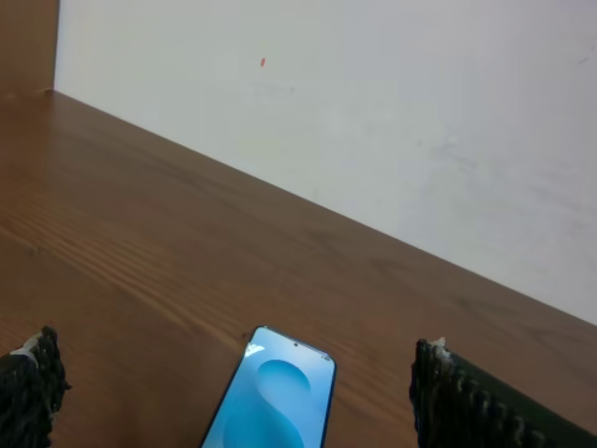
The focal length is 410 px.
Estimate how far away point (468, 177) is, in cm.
54.1
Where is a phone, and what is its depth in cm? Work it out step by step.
Pixel: (273, 411)
Endpoints: (229, 384), (325, 428)
Size in pixels = √((325 − 229)² + (428 − 384)²) = 106 px
Physical size ≈ 7.4 cm
Distance = focal length × physical size / size in pixels = 410 × 7.4 / 106 = 28.6 cm
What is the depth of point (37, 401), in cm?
9.0
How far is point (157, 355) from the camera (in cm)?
30.4
